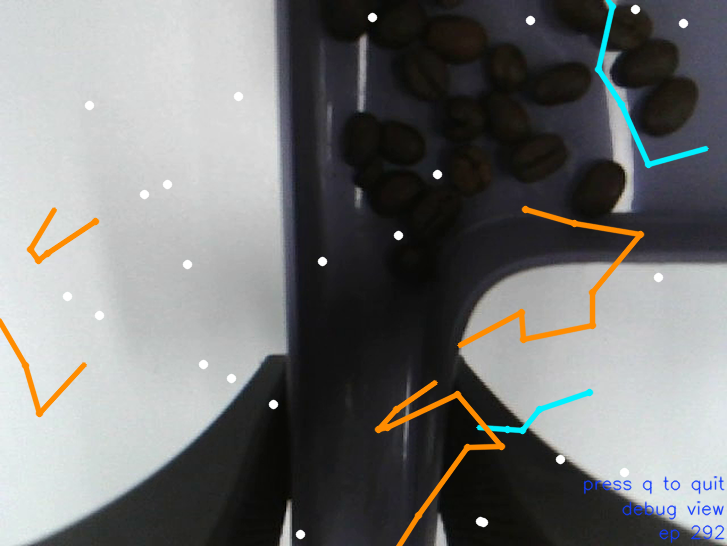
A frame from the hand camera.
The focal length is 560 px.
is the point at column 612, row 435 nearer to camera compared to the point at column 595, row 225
No.
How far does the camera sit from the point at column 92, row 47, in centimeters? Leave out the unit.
13.8
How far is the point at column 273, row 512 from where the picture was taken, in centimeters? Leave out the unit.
9.9
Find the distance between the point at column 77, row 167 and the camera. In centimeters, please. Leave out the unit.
14.6
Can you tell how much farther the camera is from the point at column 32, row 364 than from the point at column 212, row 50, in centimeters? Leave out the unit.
2.4
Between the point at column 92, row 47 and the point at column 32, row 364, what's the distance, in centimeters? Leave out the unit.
9.0
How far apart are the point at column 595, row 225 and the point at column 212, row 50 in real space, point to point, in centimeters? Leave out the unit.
9.6
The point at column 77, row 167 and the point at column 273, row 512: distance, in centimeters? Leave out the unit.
10.0
